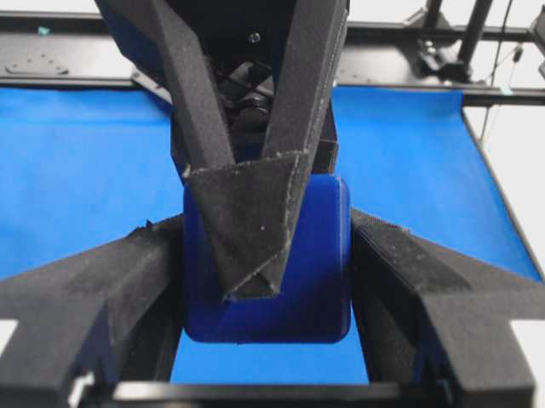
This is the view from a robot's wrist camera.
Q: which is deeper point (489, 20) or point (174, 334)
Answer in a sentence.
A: Point (489, 20), it's more distant.
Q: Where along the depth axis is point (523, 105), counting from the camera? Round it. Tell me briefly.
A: Roughly 28 in.
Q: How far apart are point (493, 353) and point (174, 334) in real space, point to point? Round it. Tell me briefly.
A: Estimated: 3 in.
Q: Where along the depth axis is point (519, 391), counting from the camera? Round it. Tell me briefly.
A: Maybe 3 in.
